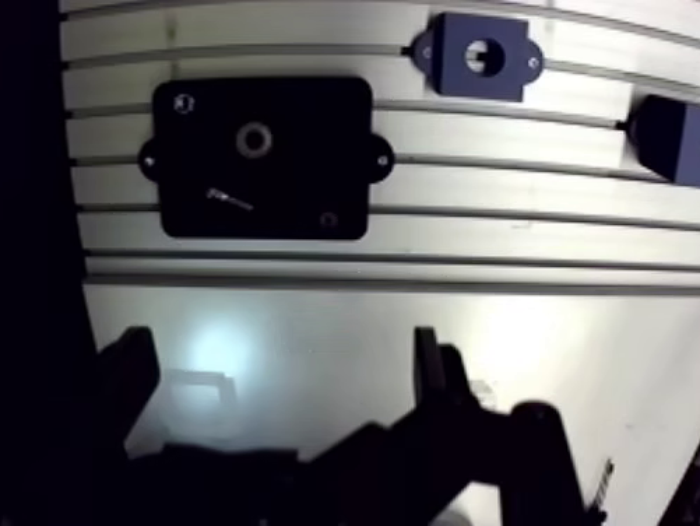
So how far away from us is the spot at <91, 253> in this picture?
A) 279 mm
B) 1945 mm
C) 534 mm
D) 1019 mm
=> C) 534 mm
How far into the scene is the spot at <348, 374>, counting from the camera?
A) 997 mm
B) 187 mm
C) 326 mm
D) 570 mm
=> D) 570 mm
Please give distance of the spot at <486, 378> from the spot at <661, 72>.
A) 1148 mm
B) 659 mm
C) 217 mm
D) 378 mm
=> D) 378 mm
